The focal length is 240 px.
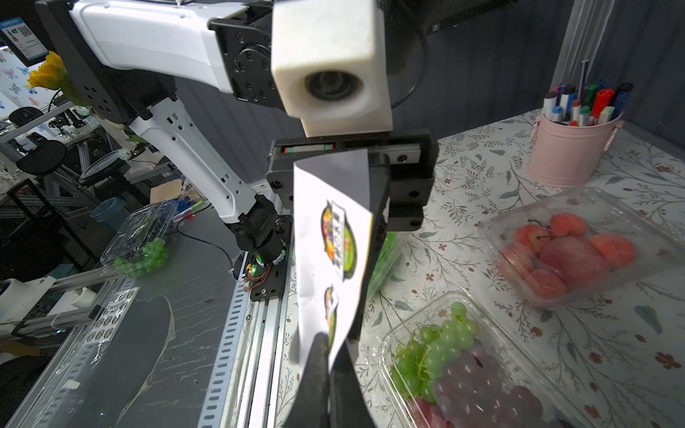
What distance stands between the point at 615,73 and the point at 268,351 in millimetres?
869

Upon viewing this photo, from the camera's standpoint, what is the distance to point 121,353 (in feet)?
1.635

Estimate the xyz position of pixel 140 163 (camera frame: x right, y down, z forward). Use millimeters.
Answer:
(-917, -210, 1150)

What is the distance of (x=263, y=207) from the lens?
462 mm

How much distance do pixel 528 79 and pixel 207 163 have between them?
777 millimetres

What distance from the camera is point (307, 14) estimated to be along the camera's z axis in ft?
0.204

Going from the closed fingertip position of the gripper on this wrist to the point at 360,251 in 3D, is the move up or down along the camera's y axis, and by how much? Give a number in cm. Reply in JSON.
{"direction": "up", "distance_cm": 4.0}

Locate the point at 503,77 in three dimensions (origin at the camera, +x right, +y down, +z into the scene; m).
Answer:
(0.436, -0.314, 0.608)

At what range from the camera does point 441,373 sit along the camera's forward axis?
274mm

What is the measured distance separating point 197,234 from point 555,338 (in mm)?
787

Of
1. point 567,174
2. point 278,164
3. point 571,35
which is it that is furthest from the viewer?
point 571,35

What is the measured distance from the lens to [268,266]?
20.31 inches

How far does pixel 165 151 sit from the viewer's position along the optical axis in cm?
35.2

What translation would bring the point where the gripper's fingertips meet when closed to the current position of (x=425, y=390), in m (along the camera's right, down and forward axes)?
(0.106, 0.142, 0.179)

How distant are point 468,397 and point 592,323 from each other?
199mm

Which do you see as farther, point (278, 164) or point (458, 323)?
point (458, 323)

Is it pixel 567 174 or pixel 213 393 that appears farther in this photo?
pixel 567 174

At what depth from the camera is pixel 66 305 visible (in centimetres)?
63.4

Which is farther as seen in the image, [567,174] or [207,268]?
[207,268]

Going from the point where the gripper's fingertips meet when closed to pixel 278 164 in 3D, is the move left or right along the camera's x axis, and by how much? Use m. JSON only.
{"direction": "left", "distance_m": 0.031}

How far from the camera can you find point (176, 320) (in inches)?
20.18

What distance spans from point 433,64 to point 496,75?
0.554 feet

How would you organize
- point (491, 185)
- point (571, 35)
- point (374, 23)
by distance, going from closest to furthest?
point (374, 23) → point (491, 185) → point (571, 35)

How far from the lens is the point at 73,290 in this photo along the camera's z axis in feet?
2.203

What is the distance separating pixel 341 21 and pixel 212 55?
0.196 m

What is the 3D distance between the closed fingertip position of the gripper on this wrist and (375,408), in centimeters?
29.3

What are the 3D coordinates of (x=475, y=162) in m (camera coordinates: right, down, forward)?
(0.323, -0.101, 0.542)
